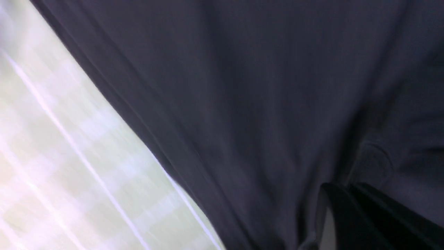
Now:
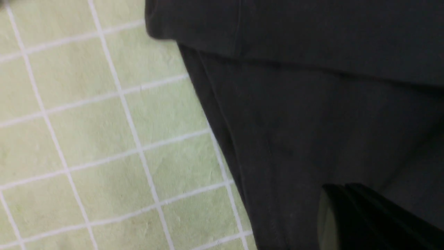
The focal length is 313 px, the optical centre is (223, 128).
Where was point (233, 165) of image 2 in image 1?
[177, 175]
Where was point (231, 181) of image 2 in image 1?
[180, 188]
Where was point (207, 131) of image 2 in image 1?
[148, 154]
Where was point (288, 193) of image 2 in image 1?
[230, 185]
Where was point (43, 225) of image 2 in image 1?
out of view
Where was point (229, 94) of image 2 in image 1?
[154, 121]
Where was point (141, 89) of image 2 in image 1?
[88, 137]
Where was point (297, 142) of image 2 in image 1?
[222, 141]
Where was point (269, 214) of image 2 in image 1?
[220, 207]
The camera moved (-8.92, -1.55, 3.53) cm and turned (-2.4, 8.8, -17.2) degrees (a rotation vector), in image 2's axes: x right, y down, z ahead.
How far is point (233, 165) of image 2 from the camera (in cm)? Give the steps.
Same point in image 1: (177, 175)
Lens distortion: small
With the camera's turn undone = (177, 175) rotated by (2.4, -8.8, 17.2) degrees = (117, 140)
Parallax in x = 117 - 233 = -116 px
Pixels from centre = 117 - 223 = -106 px
Depth = (focal length * move right - pixels from centre * move ahead) / parallax = (313 * (-8.92) - (-106) * 3.53) / (-116) = (-2791.96 - (-374.18)) / (-116) = -2417.78 / (-116) = 20.8 cm
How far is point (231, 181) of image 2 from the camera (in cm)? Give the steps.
Same point in image 1: (180, 188)
Lens distortion: small
With the camera's turn undone = (180, 188) rotated by (2.4, -8.8, 17.2) degrees = (116, 154)
Parallax in x = 116 - 231 = -115 px
Pixels from centre = 116 - 223 = -107 px
Depth = (focal length * move right - pixels from centre * move ahead) / parallax = (313 * (-8.92) - (-107) * 3.53) / (-115) = (-2791.96 - (-377.71)) / (-115) = -2414.25 / (-115) = 21.0 cm
